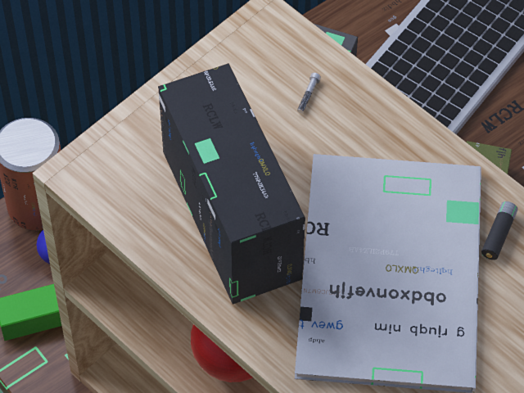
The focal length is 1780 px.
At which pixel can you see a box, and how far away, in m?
(232, 183), 1.362 m

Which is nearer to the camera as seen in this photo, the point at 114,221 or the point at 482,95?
the point at 114,221

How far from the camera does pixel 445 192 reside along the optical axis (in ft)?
4.794

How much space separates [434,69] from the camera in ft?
6.489

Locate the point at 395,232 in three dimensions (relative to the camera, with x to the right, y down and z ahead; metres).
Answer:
(0.108, 0.029, 1.441)

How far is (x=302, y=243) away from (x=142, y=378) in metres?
0.450

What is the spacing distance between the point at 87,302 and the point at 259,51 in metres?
0.281

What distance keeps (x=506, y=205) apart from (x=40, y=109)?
3.745ft

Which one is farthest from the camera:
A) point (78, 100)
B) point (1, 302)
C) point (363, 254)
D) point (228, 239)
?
point (78, 100)

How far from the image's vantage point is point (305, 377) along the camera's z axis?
4.532ft

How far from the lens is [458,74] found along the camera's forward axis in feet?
6.476

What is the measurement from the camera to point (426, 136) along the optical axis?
59.18 inches

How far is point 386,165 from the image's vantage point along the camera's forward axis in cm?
147.5

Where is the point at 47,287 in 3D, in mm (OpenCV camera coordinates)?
(-218, 93, 1811)

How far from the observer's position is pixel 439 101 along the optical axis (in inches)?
76.96

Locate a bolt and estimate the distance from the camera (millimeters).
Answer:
[309, 92], 1518 millimeters

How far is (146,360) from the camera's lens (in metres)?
1.589

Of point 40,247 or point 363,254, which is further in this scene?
point 40,247

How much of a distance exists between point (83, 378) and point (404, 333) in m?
0.487
